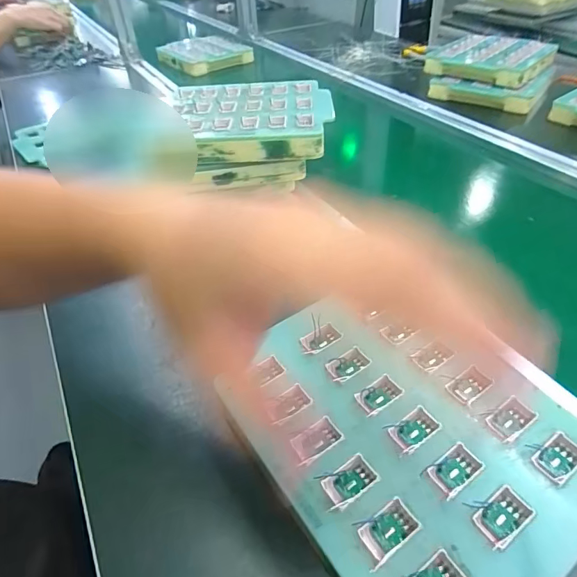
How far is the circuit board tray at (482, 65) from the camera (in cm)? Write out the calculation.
Edge pixels: (428, 50), (547, 67)
True span ≈ 22.3 cm
Span in the image = √((547 - 428)² + (67 - 50)²) = 120 px
Focal length ≈ 410 px
Depth = focal length × true span / span in the image = 410 × 22.3 / 120 = 76.2 cm
